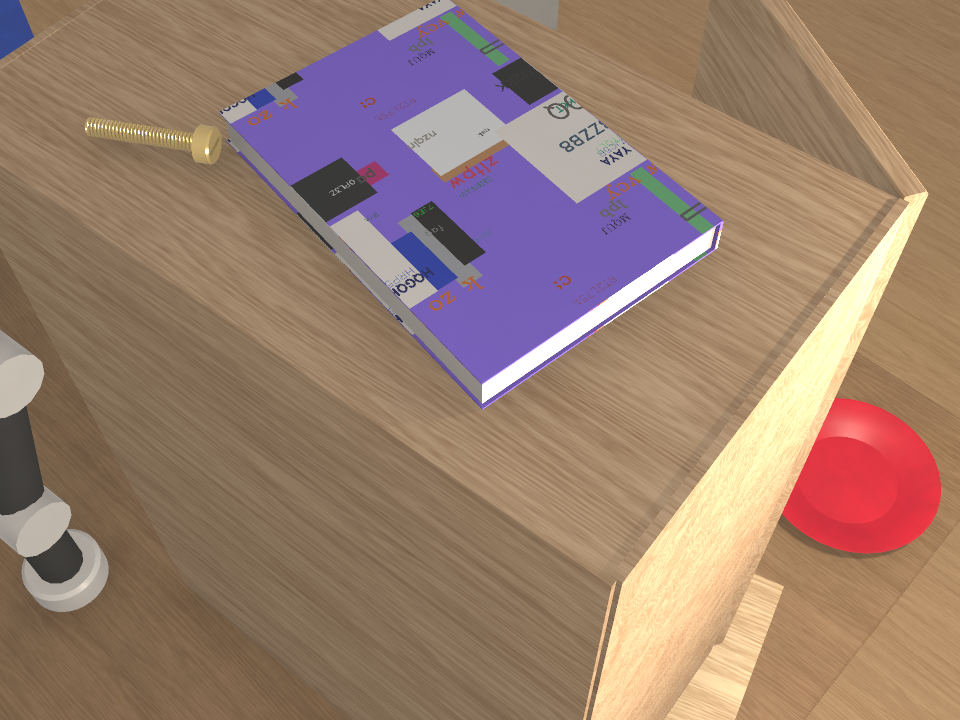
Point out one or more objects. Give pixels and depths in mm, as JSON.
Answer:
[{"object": "bolt", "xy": [194, 142], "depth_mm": 564}]

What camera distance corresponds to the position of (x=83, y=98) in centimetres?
60.7

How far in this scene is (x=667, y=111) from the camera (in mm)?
597

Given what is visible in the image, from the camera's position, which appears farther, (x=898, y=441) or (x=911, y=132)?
(x=911, y=132)

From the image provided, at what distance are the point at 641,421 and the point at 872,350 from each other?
1658 millimetres

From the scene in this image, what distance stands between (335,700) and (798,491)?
1.655ft

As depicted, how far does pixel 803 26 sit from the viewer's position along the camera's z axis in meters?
0.635

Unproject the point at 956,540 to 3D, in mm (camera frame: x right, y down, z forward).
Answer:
(760, 288, 1811)

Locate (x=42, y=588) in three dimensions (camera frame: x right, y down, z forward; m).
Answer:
(-0.413, 0.216, 1.071)

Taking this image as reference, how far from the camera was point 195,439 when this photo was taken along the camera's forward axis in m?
0.703

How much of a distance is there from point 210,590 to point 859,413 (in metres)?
0.683

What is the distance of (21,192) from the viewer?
0.588m

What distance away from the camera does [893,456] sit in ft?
3.858

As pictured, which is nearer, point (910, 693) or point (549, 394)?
point (549, 394)

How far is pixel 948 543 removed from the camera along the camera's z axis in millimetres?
1809

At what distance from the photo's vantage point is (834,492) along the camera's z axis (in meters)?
1.156

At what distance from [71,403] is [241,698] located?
392mm

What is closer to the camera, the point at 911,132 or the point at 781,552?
the point at 781,552
